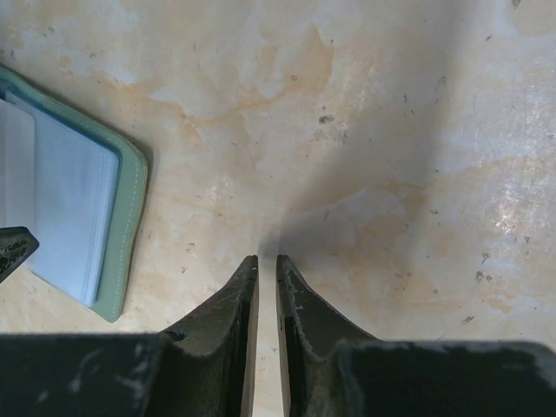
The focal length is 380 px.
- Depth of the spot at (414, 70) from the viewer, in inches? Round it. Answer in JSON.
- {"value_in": 4}
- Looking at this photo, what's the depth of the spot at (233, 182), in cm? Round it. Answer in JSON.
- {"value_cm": 15}
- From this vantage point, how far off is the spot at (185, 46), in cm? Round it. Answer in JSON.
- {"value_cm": 13}
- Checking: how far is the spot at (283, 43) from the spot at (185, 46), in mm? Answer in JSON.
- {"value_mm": 38}
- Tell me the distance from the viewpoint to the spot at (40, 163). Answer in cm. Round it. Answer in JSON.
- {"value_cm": 17}
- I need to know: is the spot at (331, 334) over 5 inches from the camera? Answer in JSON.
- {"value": false}
